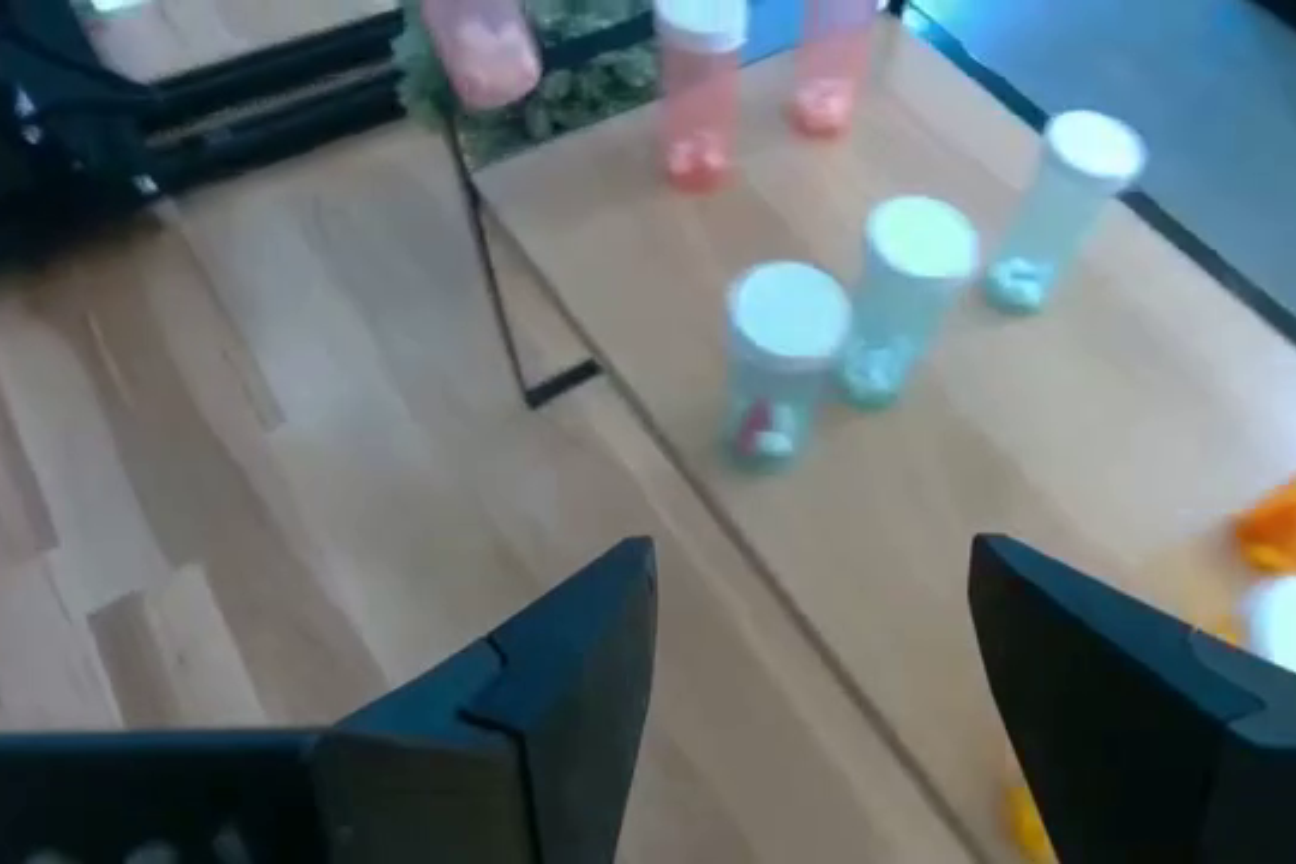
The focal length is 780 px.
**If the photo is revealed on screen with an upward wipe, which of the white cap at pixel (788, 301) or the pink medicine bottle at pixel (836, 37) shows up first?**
The white cap.

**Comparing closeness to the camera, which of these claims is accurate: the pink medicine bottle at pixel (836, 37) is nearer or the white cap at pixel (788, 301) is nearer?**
The white cap is nearer.

